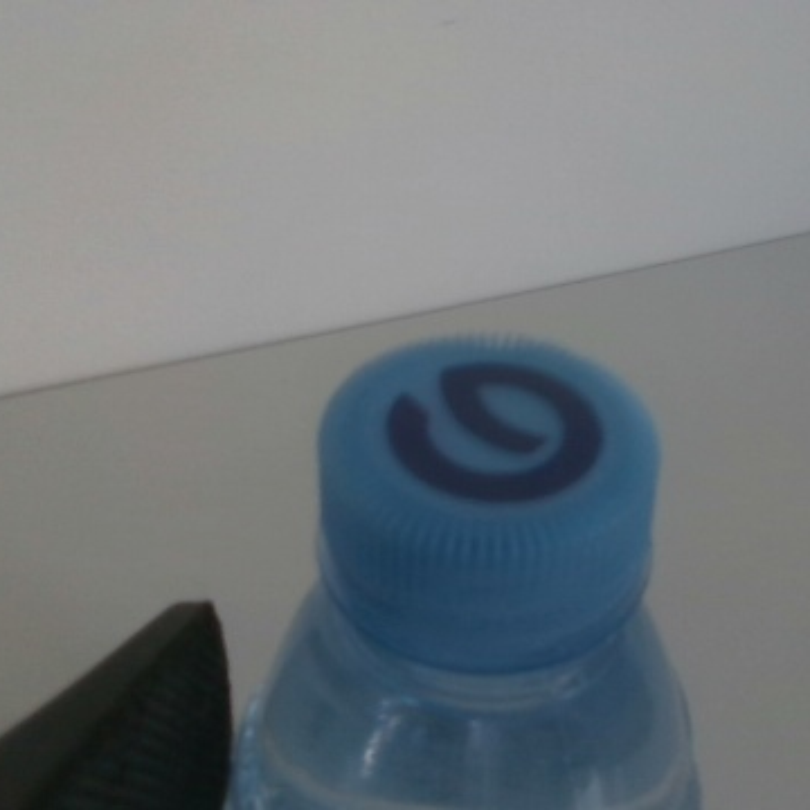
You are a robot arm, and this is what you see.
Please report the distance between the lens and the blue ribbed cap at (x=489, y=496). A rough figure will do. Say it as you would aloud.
thirty-three centimetres
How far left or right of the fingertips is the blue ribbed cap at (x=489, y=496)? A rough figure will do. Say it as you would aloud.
one centimetre left
